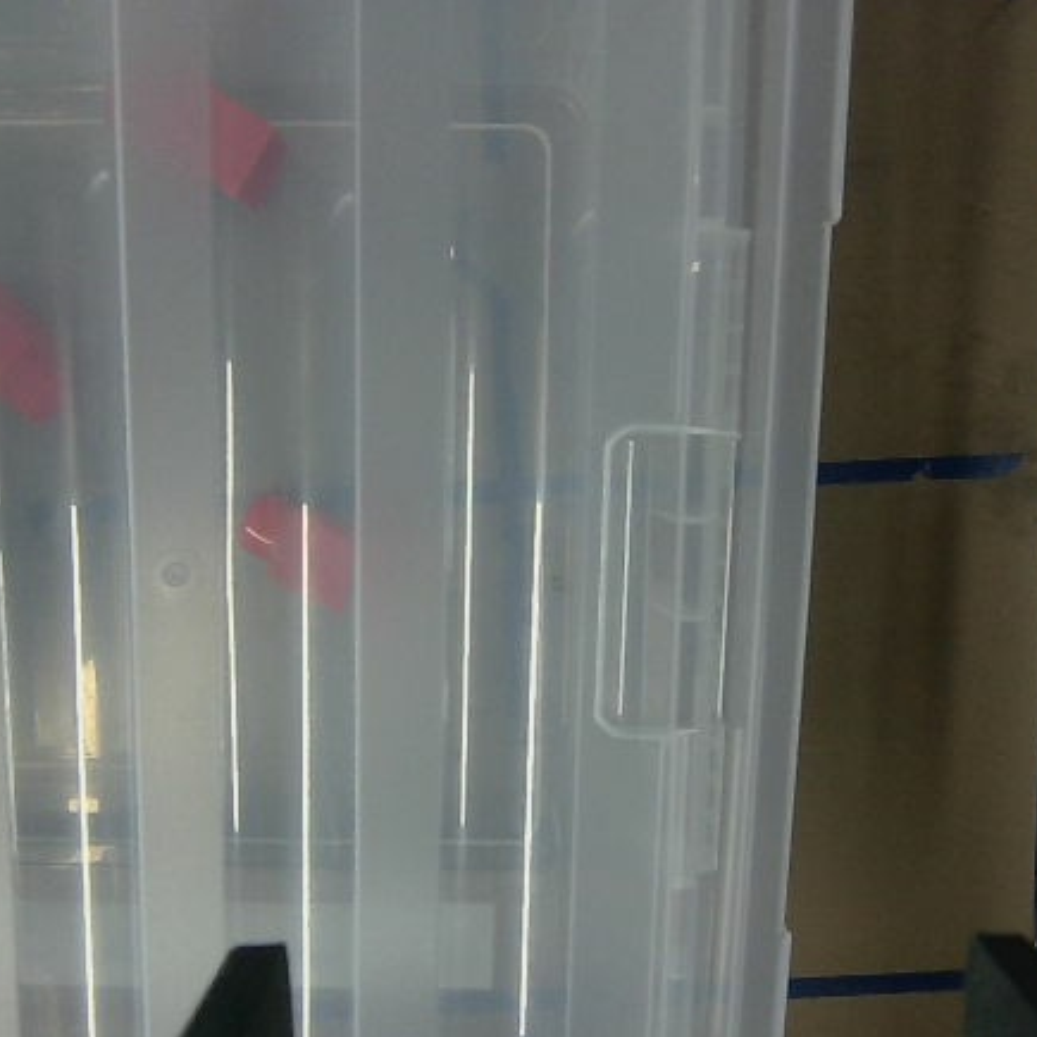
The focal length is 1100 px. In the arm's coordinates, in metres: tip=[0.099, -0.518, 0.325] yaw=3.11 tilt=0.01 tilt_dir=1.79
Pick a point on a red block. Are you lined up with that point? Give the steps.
Red block: pixel (308, 528)
Spot straight below the gripper: (582, 714)
Gap right in the picture: about -0.075 m
Gap up in the picture: about 0.055 m
Picture right, in the arm's axes = (cos(yaw), sin(yaw)) = (cos(3.11), sin(3.11)) = (-1.000, 0.032)
Picture up, in the arm's axes = (-sin(yaw), cos(yaw)) = (-0.032, -1.000)
Move = gap right * picture right + gap up * picture up = -0.075 * (-1.000, 0.032) + 0.055 * (-0.032, -1.000) = (0.073, -0.057) m
New position = tip + move = (0.099, -0.518) + (0.073, -0.057) = (0.172, -0.575) m
Length of the move = sqrt(0.073^2 + (-0.057)^2) = 0.093 m
Lined up (within 0.02 m)? 0.093 >= 0.02, so no
